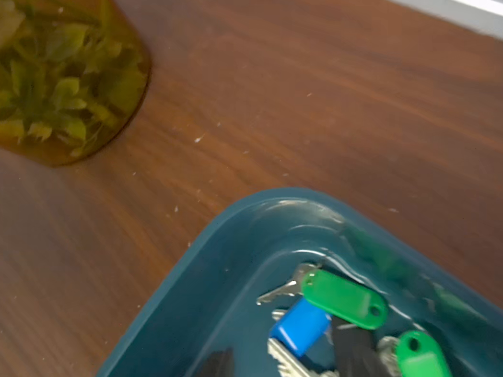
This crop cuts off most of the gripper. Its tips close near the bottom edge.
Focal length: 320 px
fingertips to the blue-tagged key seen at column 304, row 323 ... 0.097 m.
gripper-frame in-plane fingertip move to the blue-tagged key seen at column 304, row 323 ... 0.015 m right, then 0.063 m down.
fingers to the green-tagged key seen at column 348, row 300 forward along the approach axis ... 0.077 m.
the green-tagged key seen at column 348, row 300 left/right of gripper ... Right.
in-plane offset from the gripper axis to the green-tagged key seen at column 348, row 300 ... 0.041 m right, then 0.050 m down.
